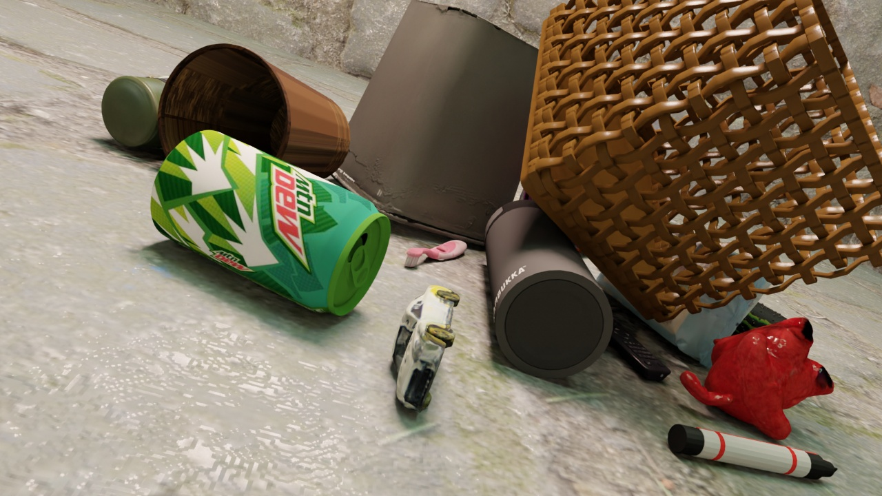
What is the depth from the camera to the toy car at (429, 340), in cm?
38.5
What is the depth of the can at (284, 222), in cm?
43.1
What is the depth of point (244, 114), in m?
0.569
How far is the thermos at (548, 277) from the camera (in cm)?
55.6
